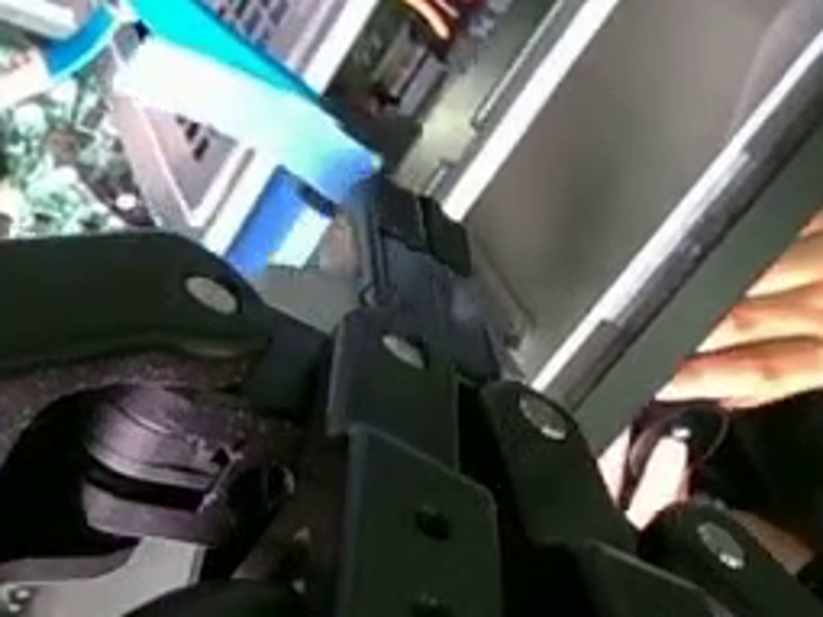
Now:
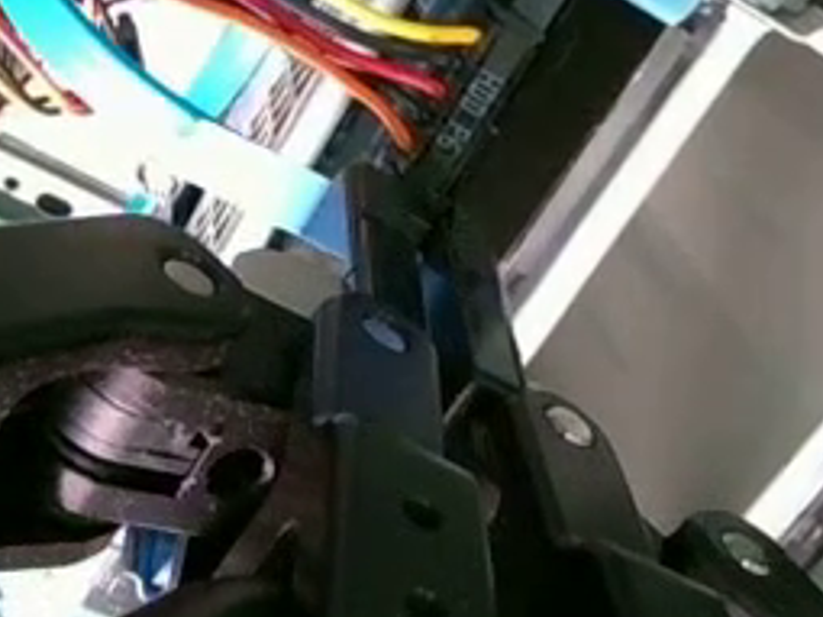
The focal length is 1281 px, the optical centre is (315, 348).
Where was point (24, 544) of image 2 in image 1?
on the gripper
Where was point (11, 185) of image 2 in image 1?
out of view
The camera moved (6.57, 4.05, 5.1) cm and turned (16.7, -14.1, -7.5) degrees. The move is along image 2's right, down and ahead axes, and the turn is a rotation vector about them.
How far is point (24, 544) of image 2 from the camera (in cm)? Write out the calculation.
Match in image 1: it moves with the camera, so can't triangulate
Estimated depth ≈ 10.5 cm
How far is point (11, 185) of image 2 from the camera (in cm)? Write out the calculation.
Match in image 1: out of view, so can't triangulate
Estimated depth ≈ 31.5 cm
